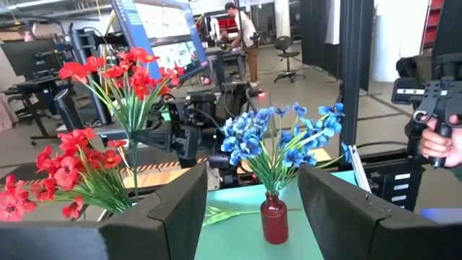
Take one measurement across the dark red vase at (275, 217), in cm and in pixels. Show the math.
Physical size ≈ 5.5 cm
Opposite edges: (261, 219), (287, 217)
Size in pixels = √((287 - 261)² + (219 - 217)²) = 26 px
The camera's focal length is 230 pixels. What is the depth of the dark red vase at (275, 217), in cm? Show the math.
Distance = focal length × physical size / size in pixels = 230 × 5.5 / 26 = 48.7 cm
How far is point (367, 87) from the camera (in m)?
3.731
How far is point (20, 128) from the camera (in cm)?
439.9
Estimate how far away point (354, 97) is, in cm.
61.0
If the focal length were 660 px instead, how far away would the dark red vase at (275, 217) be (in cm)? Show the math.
Distance = focal length × physical size / size in pixels = 660 × 5.5 / 26 = 139.6 cm
